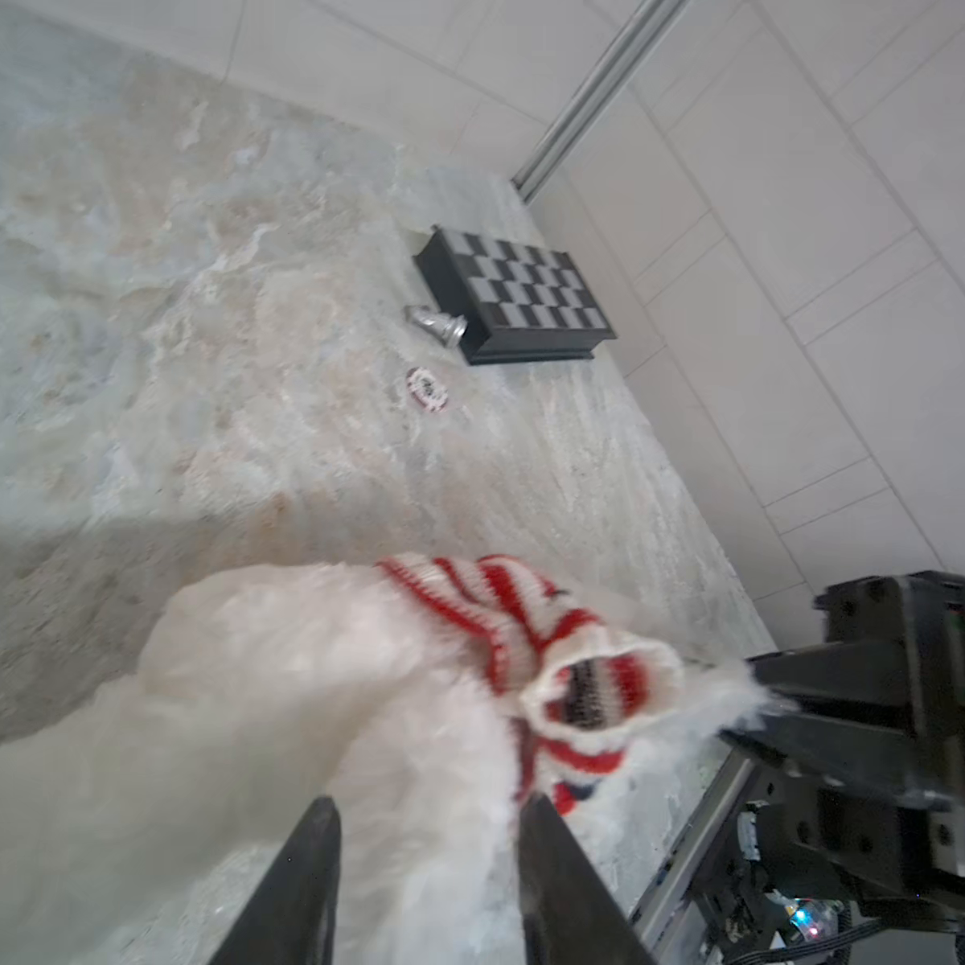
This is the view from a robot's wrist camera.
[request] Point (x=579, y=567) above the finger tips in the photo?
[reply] yes
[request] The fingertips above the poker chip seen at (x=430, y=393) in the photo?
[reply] no
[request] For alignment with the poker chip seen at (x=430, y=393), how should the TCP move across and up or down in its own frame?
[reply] 0.7 cm right, 3.5 cm down
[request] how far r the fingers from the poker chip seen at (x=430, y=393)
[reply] 39.7 cm
